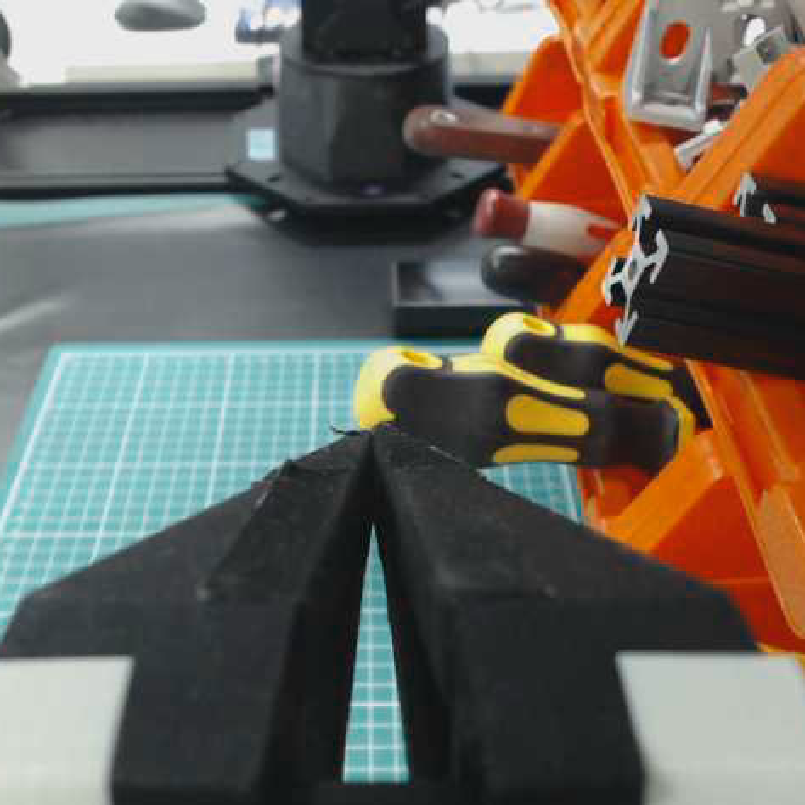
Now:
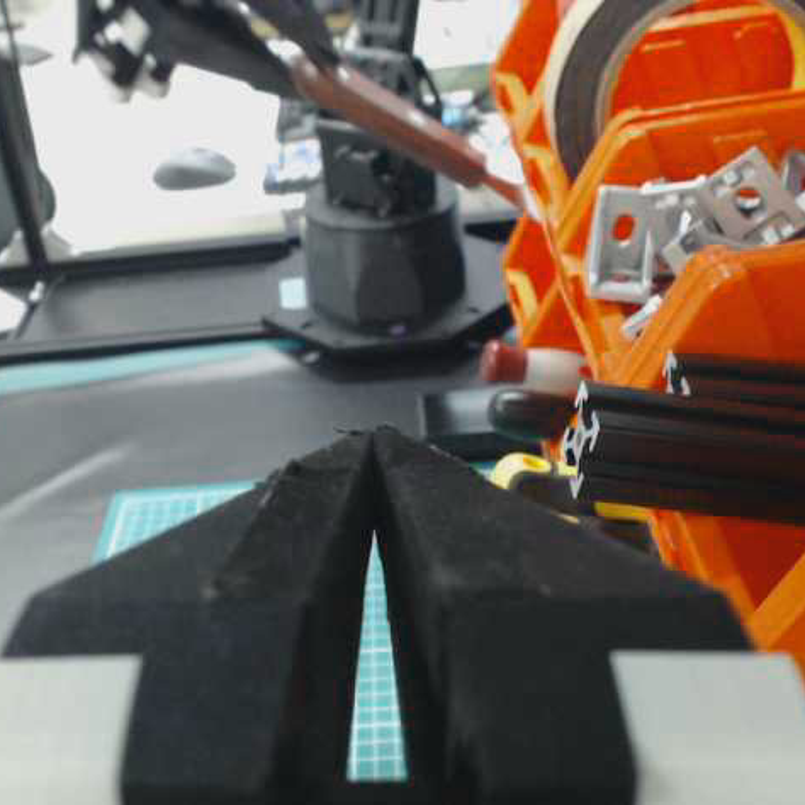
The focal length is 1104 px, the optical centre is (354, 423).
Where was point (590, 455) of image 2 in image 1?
[646, 290]
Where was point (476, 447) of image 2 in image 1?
[452, 321]
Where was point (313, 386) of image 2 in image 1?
[277, 247]
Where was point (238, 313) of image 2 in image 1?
[200, 161]
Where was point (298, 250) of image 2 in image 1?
[270, 98]
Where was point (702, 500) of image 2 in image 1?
[784, 357]
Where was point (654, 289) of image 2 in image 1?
[710, 115]
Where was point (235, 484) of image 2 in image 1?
[184, 348]
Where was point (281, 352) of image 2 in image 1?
[244, 207]
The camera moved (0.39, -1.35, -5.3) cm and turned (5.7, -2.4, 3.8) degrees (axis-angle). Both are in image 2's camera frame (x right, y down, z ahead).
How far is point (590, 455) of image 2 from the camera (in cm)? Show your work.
Same point in image 1: (646, 290)
Lens distortion: small
Without the rotation = (646, 290) rotated by (-5.7, 2.4, -3.8) degrees = (688, 379)
Parallax in x = 688 - 590 = 98 px
Pixels from centre = 688 - 354 = 334 px
Depth = (focal length × move right - pixels from centre × move ahead) / parallax = (1104 × 0.39 - 334 × (-5.3)) / 98 = (430.56 - (-1770.2)) / 98 = 2200.76 / 98 = 22.5 cm
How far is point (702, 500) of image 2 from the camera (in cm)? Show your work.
Same point in image 1: (784, 357)
Lens distortion: small
Without the rotation = (784, 357) rotated by (-5.7, 2.4, -3.8) degrees = (835, 436)
Parallax in x = 835 - 702 = 133 px
Pixels from centre = 835 - 354 = 481 px
Depth = (focal length × move right - pixels from centre × move ahead) / parallax = (1104 × 0.39 - 481 × (-5.3)) / 133 = (430.56 - (-2549.3)) / 133 = 2979.86 / 133 = 22.4 cm
